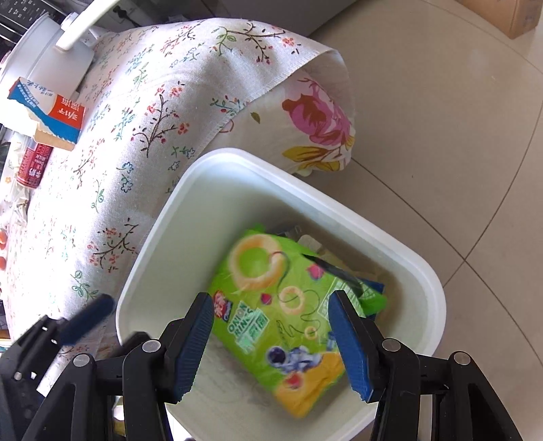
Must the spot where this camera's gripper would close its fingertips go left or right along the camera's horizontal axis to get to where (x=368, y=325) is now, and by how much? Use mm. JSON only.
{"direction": "right", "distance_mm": 36}

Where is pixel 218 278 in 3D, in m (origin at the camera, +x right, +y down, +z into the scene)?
(-0.056, 0.057, 0.243)

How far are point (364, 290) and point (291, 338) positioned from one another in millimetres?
77

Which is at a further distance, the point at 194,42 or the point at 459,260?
the point at 459,260

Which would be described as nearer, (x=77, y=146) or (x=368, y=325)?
(x=368, y=325)

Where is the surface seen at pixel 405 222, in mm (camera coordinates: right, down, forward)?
(226, -3, 355)

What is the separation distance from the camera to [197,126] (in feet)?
0.54

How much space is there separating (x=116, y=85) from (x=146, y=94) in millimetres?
98

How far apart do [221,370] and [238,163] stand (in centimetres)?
22.7

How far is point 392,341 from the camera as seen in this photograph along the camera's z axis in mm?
68

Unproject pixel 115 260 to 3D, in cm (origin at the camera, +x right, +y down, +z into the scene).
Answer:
(-13.4, 3.1, 17.1)

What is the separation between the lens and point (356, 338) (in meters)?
0.07

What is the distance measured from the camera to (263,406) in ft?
0.66

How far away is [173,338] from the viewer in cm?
7.3

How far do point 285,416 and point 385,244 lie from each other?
0.697ft

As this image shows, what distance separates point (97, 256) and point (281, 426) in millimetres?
242

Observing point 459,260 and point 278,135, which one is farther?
point 459,260

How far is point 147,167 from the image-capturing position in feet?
0.52

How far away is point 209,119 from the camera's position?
0.552 feet

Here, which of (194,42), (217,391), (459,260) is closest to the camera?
(194,42)

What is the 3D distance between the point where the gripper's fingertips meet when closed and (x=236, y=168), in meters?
0.10

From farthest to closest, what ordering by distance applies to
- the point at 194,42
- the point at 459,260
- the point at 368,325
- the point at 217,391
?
the point at 459,260 → the point at 217,391 → the point at 194,42 → the point at 368,325

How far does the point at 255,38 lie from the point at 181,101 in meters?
0.08

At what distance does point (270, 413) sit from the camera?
0.20 meters

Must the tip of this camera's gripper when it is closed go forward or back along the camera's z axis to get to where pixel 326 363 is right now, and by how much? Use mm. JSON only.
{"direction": "forward", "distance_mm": 48}

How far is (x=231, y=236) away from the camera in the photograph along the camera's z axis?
25.3cm

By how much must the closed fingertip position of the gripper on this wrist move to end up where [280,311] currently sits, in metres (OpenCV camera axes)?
(0.007, 0.042, 0.076)
